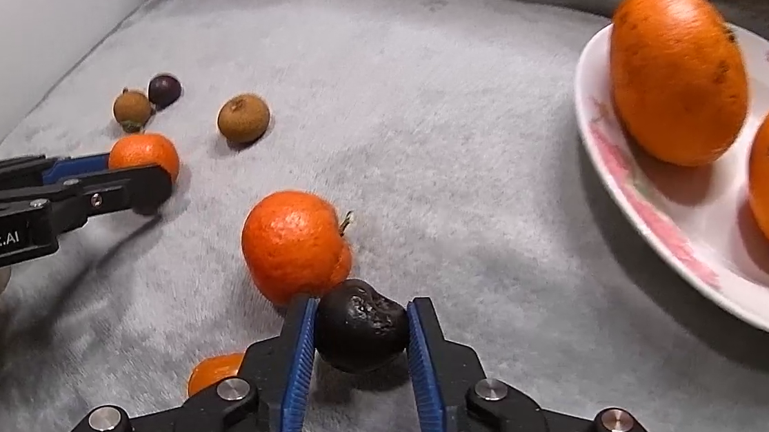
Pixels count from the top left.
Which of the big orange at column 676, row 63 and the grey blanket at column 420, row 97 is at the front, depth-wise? The big orange
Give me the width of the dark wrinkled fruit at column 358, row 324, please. 2.6 centimetres
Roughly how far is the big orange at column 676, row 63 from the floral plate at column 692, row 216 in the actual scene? 6.1 centimetres
